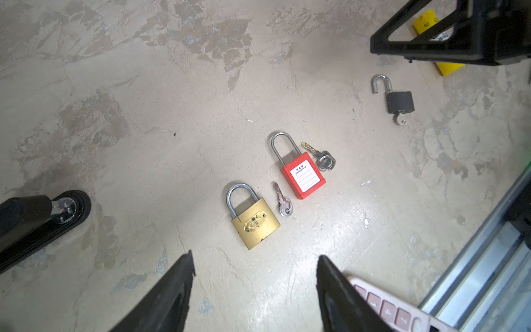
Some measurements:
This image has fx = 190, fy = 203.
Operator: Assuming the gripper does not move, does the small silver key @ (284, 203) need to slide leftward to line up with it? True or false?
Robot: True
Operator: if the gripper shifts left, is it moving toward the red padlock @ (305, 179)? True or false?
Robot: False
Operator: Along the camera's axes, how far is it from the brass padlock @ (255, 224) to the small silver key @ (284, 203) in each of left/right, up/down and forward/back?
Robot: Right 39 mm / up 19 mm / forward 19 mm
